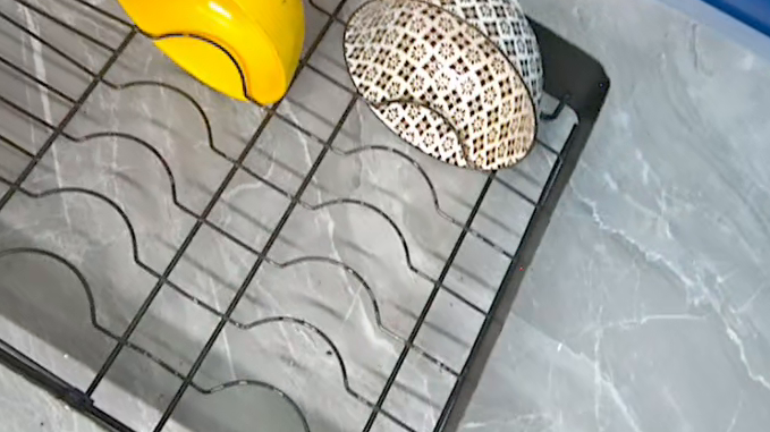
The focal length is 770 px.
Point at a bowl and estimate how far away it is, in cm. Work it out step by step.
Location: (446, 89)
Edges: (347, 27), (534, 139)
Span in pixels = √((534 − 347)² + (139 − 27)²) = 218 px
Actual span ≈ 11.3 cm
Distance = focal length × actual span ÷ span in pixels = 770 × 11.3 ÷ 218 = 39.9 cm
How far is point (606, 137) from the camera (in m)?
0.498
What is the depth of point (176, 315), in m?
0.406
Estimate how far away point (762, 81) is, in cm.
53.8
